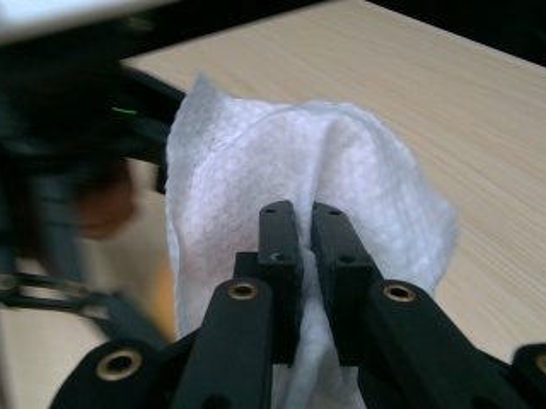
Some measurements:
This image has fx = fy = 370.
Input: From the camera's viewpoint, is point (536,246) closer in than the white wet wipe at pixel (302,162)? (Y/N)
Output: N
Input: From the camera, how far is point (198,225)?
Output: 11.9cm
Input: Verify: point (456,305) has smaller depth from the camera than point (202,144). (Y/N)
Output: N
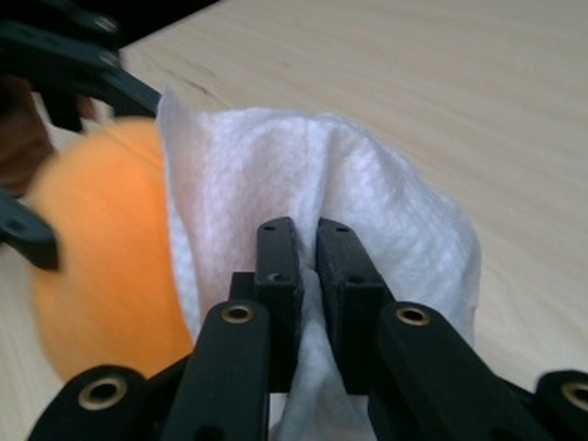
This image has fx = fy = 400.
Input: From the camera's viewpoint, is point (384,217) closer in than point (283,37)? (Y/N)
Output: Y
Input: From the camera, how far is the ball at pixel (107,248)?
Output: 11.9cm
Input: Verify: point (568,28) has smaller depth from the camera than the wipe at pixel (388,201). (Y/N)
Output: N
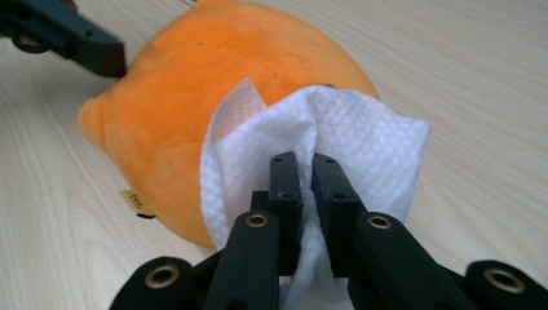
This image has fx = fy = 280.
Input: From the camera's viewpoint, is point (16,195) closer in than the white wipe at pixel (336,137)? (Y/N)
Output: N
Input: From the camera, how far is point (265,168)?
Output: 10.6cm
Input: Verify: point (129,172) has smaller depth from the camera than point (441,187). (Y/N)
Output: Y
